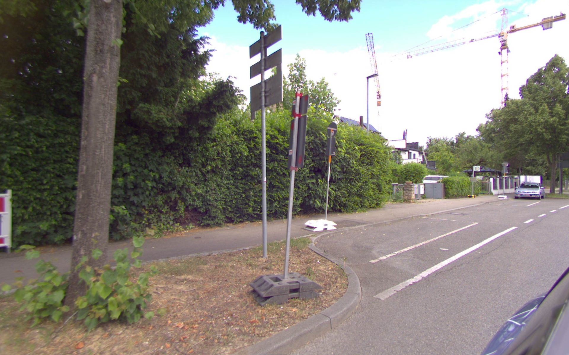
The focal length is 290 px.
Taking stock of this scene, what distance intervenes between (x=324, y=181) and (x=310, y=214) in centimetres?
127

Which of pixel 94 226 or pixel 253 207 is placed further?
pixel 253 207

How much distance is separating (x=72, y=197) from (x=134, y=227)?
1.49 m

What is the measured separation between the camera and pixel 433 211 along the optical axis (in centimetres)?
1313

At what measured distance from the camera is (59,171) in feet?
18.2

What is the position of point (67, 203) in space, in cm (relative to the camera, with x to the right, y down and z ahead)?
(-409, 55, 565)

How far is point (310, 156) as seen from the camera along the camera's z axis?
33.4 ft

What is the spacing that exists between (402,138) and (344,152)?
3348 centimetres

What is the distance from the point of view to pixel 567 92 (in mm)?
27488

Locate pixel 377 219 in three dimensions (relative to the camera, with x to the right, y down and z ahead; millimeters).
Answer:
(3224, 1481, 9842)

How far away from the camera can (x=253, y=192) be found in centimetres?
883

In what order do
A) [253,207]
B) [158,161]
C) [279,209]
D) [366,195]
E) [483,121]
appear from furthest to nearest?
[483,121] > [366,195] > [279,209] > [253,207] > [158,161]

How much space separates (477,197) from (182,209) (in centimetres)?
2265

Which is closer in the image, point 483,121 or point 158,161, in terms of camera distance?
point 158,161

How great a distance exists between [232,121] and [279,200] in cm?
287

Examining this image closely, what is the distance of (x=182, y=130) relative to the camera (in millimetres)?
6783

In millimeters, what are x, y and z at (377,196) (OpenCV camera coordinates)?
(4436, 977, 13486)

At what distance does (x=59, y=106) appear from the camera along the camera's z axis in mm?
6780

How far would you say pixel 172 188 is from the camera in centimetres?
752

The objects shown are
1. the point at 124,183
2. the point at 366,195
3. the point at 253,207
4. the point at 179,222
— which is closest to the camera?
the point at 124,183

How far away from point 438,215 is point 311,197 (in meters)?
5.74

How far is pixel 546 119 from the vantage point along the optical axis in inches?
1019
